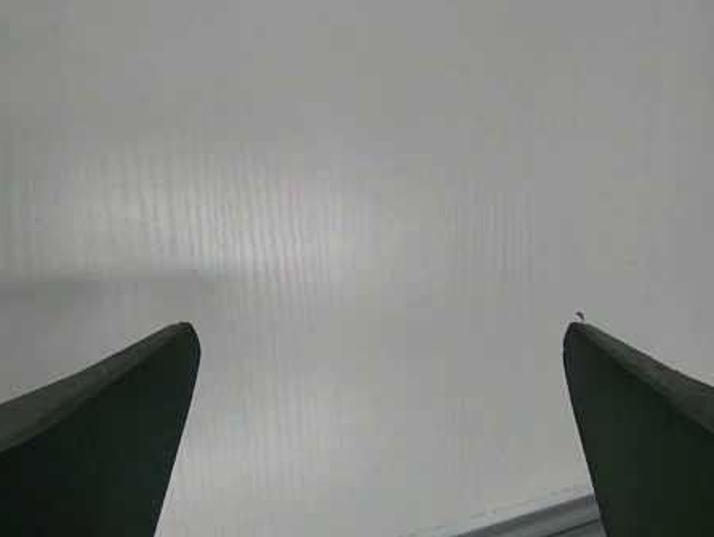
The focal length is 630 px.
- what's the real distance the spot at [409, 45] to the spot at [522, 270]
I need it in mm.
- about 132 millimetres
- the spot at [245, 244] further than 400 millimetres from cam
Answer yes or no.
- no
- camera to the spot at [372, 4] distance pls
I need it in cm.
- about 28.9 centimetres
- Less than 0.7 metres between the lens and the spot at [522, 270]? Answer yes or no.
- yes
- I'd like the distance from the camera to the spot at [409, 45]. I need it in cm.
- about 29.8 centimetres
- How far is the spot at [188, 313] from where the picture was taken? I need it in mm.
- about 259 millimetres
